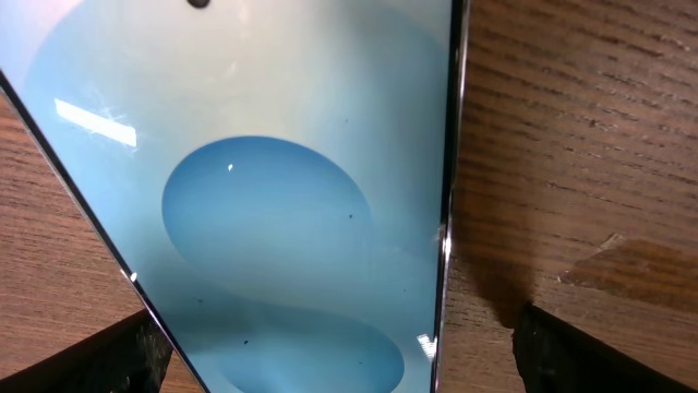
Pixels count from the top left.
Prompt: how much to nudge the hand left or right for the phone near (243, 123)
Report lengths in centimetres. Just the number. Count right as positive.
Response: -1.7

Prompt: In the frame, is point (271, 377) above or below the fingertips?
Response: below

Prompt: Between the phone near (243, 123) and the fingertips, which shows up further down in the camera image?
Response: the fingertips

